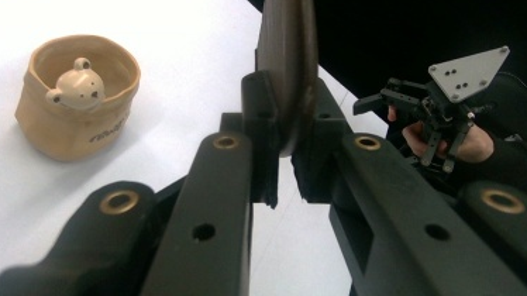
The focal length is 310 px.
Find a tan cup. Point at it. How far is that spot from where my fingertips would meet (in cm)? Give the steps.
Where the fingertips would meet: at (272, 113), depth ≈ 10.8 cm
Tan cup: at (69, 133), depth ≈ 23.0 cm
Ahead = object depth − fingertip depth = 23.0 − 10.8 = 12.2 cm
Right of the fingertips ≈ -14.8 cm
Down from the fingertips ≈ 0.9 cm
Total distance = √(ahead² + right² + down²) = √(12.2² + (-14.8)² + 0.9²) = 19.2 cm
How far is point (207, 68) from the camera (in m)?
0.42
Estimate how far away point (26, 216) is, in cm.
22.5
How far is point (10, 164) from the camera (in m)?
0.24
